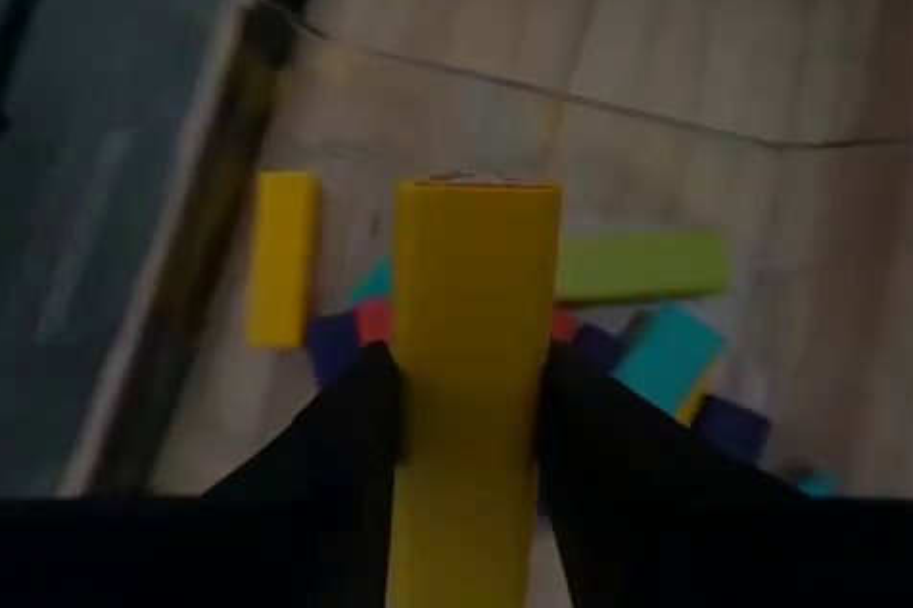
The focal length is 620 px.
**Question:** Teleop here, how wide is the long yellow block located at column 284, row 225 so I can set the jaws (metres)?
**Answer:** 0.025 metres

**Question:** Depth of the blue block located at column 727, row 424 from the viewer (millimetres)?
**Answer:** 226 millimetres

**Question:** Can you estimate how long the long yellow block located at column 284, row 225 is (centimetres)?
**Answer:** 7.2 centimetres

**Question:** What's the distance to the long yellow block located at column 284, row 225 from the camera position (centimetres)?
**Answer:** 26.0 centimetres

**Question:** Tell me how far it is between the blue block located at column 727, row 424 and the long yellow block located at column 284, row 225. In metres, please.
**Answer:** 0.188 metres

